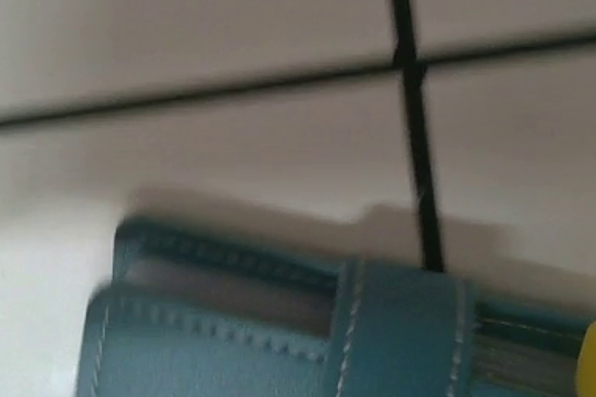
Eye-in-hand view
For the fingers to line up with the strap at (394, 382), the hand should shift 0.019 m to the right.
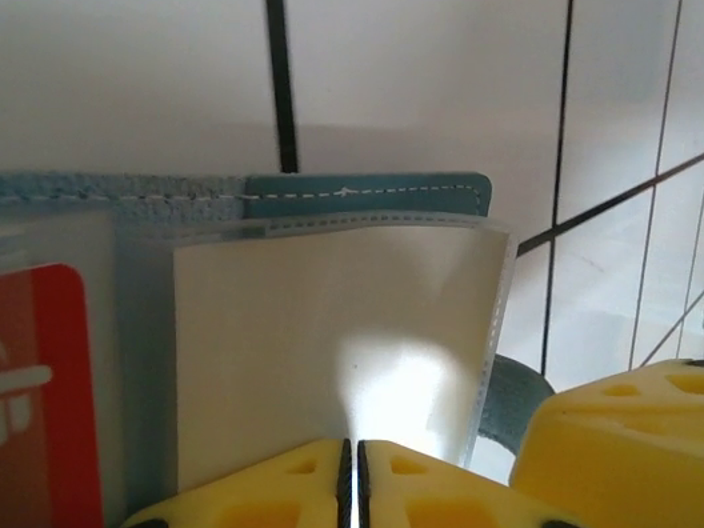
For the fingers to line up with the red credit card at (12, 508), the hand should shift 0.032 m to the left.
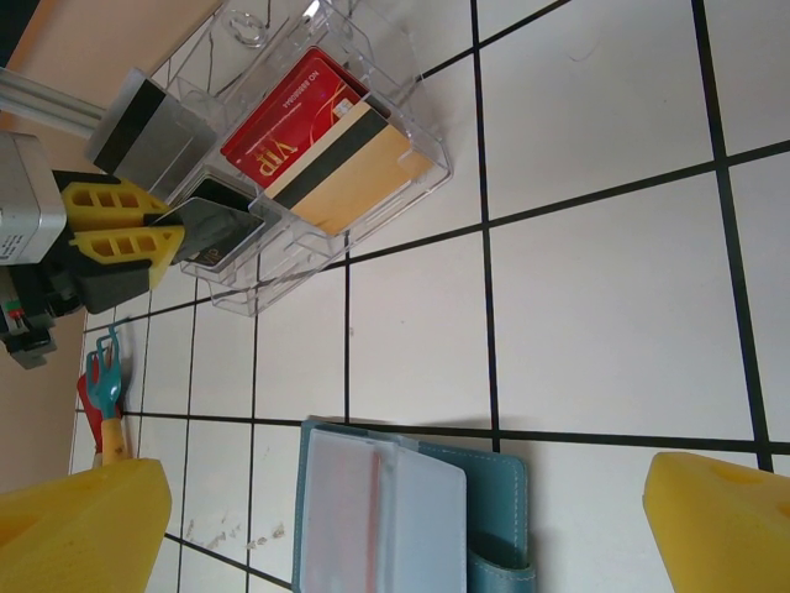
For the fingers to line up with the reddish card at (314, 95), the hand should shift 0.043 m to the left.
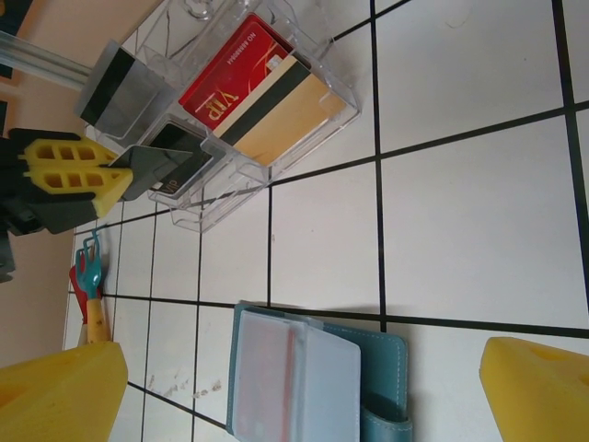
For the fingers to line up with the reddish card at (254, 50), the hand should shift 0.028 m to the left.
